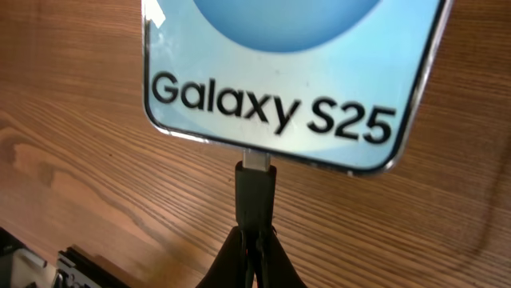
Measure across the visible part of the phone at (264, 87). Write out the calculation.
True size ≈ 7.0 cm
Edges: (144, 87), (424, 87)
Apparent size = 424 - 144 = 280 px
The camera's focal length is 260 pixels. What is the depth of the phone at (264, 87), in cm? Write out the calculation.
Depth = focal length × true size / apparent size = 260 × 7.0 / 280 = 6.5 cm
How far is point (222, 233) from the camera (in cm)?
30.7
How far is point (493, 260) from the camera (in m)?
0.20
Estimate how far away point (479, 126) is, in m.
0.20
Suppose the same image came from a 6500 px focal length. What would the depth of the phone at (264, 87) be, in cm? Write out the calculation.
Depth = focal length × true size / apparent size = 6500 × 7.0 / 280 = 162.5 cm
